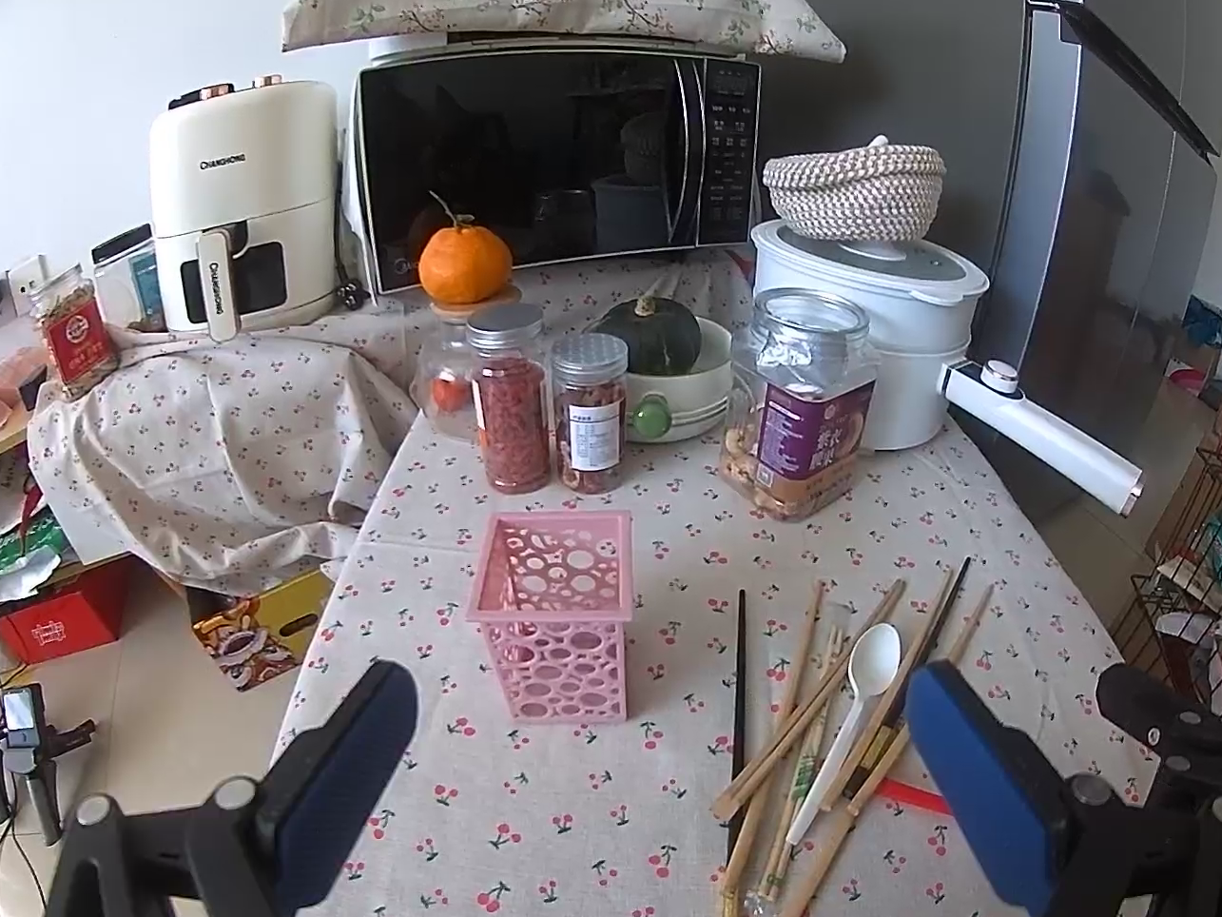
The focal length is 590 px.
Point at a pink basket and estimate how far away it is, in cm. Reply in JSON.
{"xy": [554, 576], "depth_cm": 33.2}
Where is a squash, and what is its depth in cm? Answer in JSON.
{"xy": [661, 332], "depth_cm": 50.2}
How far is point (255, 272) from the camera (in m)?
0.480
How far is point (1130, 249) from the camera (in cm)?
57.0
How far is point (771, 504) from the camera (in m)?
0.459
